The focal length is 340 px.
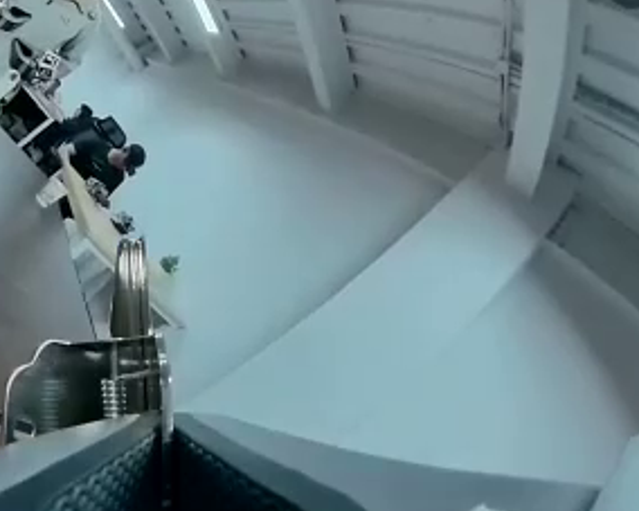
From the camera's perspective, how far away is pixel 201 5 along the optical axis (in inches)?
93.54

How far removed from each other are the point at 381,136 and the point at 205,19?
5.757 ft

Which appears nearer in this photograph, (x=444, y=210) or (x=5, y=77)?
(x=5, y=77)

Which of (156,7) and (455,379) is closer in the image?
(455,379)

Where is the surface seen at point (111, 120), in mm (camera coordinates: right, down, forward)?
(-1754, -1254, 2504)

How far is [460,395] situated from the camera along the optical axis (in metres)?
1.570

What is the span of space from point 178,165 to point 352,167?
1.632m

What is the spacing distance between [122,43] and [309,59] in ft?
12.321

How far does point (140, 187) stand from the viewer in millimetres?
2934

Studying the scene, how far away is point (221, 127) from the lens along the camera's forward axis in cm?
320.1

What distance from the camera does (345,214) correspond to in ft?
7.719

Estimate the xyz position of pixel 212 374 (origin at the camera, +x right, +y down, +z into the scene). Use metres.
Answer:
(-0.574, 0.701, 1.857)

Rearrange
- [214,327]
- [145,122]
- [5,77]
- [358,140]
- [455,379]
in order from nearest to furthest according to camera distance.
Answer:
1. [5,77]
2. [455,379]
3. [214,327]
4. [358,140]
5. [145,122]

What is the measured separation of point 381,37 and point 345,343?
2089 millimetres

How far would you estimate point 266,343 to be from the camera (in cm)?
193.4

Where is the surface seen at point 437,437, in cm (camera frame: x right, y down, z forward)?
(55.9, 77.0, 149.5)

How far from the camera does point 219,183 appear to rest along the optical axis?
9.034 feet

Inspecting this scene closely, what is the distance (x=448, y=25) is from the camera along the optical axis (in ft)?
6.380

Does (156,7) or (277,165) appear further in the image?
(156,7)

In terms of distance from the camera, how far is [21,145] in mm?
2704

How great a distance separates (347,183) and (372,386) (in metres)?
1.411

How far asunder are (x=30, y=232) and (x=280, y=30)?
322.2cm

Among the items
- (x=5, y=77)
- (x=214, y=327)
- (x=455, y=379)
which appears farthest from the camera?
(x=214, y=327)
